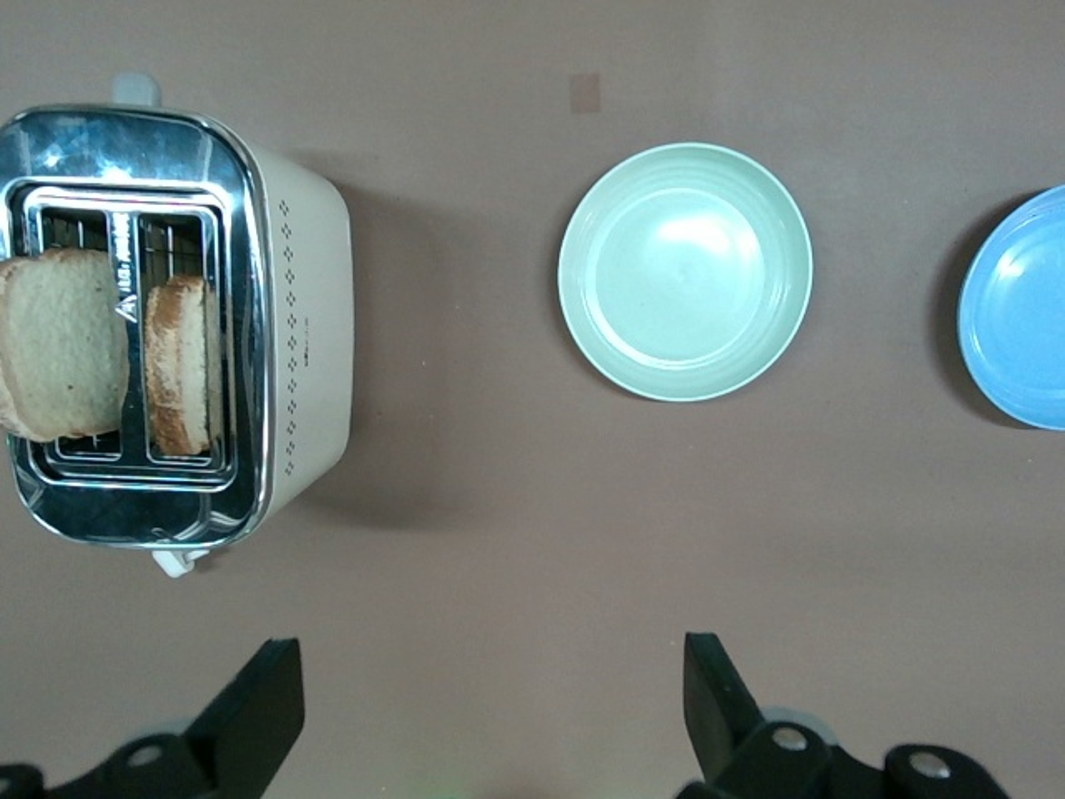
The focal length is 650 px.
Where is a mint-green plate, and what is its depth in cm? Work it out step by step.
Location: (686, 265)
Opposite edges: (684, 143), (684, 400)
Apparent size = 400 − 143 = 257 px
Physical size ≈ 19.9 cm
Depth = focal length × physical size ÷ apparent size = 650 × 19.9 ÷ 257 = 50.3 cm
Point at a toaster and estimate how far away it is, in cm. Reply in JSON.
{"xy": [130, 178], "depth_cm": 34.0}
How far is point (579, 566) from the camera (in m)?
0.568
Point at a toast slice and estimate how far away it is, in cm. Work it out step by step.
Location: (64, 342)
Opposite edges: (64, 250), (64, 436)
Apparent size = 436 − 250 = 186 px
Physical size ≈ 10.1 cm
Depth = focal length × physical size ÷ apparent size = 650 × 10.1 ÷ 186 = 35.3 cm
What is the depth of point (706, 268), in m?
0.518
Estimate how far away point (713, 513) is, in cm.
56.0
